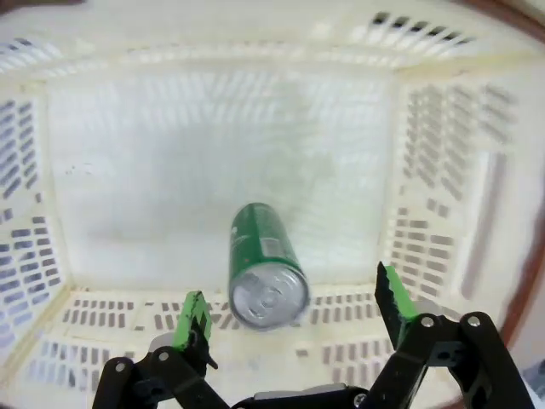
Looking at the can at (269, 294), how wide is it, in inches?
About 1.8 in.
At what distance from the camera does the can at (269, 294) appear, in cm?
About 18.7 cm.
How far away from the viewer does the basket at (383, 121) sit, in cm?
About 28.5 cm.
